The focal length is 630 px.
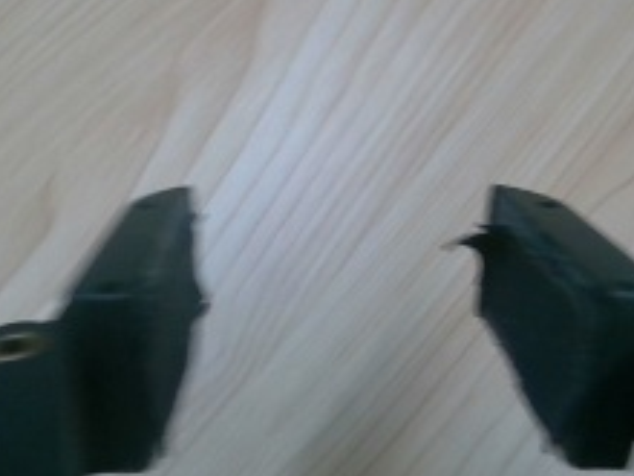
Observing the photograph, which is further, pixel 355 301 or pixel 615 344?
pixel 355 301

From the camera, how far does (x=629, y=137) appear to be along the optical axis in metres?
0.176

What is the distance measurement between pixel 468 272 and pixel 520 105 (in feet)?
0.184

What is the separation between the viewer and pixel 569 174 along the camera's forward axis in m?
0.172

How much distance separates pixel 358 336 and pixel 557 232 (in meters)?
0.075

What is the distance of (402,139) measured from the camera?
7.14 inches

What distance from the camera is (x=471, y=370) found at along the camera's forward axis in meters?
0.150

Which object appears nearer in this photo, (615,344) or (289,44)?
(615,344)

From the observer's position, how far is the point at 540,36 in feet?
0.640

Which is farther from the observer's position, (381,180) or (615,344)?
(381,180)

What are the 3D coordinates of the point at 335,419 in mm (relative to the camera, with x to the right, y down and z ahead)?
(4, 43, 146)

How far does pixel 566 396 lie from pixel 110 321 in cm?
5.8

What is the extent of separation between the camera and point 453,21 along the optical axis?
0.657 ft

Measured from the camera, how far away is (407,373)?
150mm

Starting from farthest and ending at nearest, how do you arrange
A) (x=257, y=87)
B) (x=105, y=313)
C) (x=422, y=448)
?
(x=257, y=87)
(x=422, y=448)
(x=105, y=313)

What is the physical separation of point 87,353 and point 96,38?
6.37 inches

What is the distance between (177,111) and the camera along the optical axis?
0.191 metres

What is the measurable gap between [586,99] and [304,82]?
83 mm

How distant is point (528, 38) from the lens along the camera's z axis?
0.195 metres

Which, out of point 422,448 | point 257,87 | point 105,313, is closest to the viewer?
point 105,313

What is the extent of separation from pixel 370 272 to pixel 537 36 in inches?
3.73

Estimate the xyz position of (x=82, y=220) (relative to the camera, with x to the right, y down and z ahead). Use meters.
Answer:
(-0.067, -0.005, 0.175)

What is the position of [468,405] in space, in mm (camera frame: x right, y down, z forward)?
(35, 39, 146)
